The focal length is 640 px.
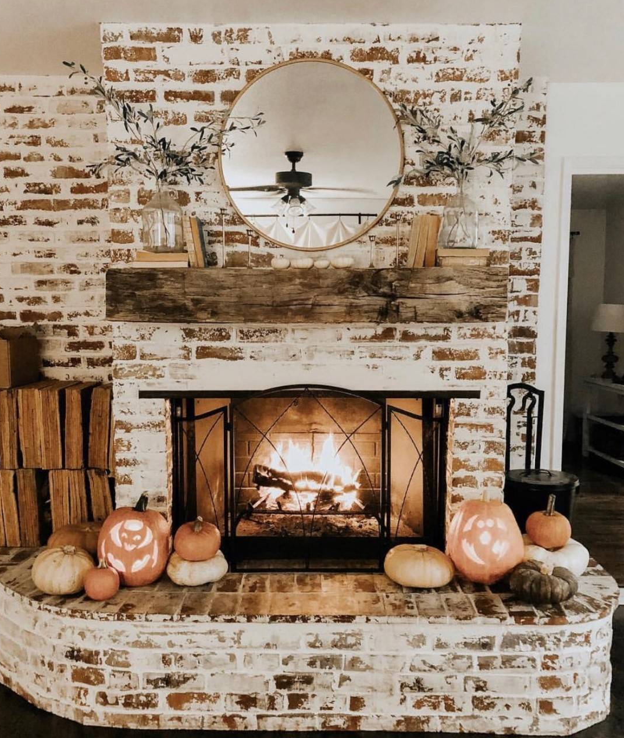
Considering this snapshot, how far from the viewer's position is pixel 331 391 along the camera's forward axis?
2.48m

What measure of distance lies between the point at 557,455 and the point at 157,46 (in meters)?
2.67

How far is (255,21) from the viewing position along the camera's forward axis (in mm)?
2396

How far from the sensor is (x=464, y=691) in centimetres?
212

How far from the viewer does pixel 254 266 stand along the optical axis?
2.49m

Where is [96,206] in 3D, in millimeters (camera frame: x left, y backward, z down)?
(1024, -3056, -774)

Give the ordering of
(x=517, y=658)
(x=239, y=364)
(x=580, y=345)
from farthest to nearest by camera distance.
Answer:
(x=580, y=345) → (x=239, y=364) → (x=517, y=658)

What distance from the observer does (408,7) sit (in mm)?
2281

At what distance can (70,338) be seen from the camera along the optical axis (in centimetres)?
311

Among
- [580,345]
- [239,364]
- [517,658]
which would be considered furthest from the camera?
[580,345]

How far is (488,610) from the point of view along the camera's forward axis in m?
2.15

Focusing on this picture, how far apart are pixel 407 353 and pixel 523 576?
902mm

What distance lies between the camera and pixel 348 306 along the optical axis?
2.29m

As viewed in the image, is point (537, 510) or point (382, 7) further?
point (537, 510)

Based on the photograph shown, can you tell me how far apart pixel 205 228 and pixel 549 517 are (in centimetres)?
174

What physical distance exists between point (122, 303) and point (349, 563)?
1.36m

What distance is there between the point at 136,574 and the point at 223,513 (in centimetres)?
60

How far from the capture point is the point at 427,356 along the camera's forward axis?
2.48 metres

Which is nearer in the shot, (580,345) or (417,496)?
(417,496)

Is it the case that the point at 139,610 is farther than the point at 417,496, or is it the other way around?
the point at 417,496

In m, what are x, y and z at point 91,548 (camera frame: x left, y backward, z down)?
(0.88, -2.54, 0.71)

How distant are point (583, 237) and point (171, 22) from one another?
15.8 feet

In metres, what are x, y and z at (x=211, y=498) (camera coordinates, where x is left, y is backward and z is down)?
(0.44, -2.77, 0.56)
